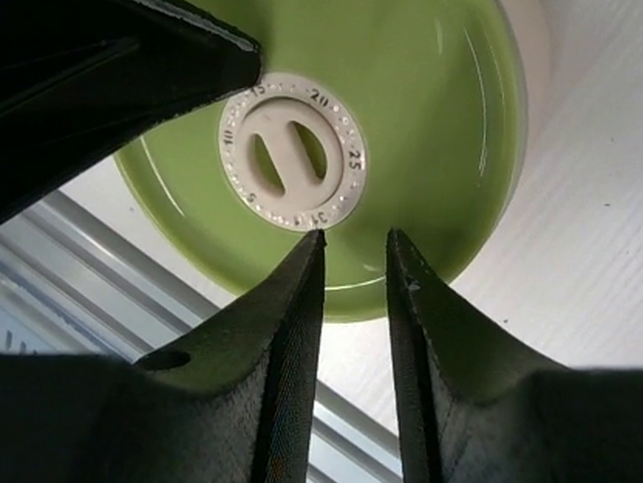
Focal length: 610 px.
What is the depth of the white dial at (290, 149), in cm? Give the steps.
Real span ≈ 4.0 cm
Edge pixels: (252, 89), (338, 222)
Span in the image = sqrt((338 - 252)^2 + (222 - 89)^2) = 158 px
Depth = focal length * real span / span in the image = 610 * 4.0 / 158 = 15.4 cm
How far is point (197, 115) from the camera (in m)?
0.162
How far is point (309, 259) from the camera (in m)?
0.121
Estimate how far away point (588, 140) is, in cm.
19.2
